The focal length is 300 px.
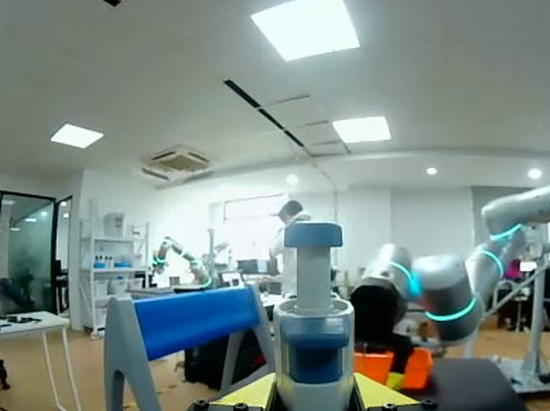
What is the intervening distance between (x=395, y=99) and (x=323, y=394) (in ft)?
10.06

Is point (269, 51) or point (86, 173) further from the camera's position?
point (86, 173)

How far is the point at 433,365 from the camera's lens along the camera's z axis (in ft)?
2.34

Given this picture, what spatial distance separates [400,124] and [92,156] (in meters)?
4.20

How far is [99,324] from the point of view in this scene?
3.74 metres

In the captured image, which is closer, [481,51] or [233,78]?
[481,51]

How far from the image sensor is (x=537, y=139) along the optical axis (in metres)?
2.67

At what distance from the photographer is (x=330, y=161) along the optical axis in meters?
4.31

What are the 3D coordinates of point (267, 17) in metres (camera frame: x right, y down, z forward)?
(-0.087, -1.253, 1.702)

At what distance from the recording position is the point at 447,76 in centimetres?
215.1

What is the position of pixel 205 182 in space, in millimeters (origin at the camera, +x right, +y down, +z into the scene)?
(-1249, -434, 5347)

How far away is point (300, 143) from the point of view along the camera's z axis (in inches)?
156.25

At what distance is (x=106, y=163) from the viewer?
422.6 cm

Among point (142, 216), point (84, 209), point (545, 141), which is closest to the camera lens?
point (545, 141)

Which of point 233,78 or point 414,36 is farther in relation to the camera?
point 233,78

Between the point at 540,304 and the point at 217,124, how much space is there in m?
3.75

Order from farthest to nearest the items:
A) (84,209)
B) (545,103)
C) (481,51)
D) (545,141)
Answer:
1. (84,209)
2. (545,141)
3. (545,103)
4. (481,51)

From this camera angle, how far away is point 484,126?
281.2cm

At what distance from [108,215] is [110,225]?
176 mm

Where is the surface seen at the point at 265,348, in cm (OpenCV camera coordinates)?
(-2.1, 24.6, 48.1)

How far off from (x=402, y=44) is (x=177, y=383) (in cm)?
332.8

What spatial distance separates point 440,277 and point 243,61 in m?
2.31

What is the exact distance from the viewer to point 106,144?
358.2 centimetres
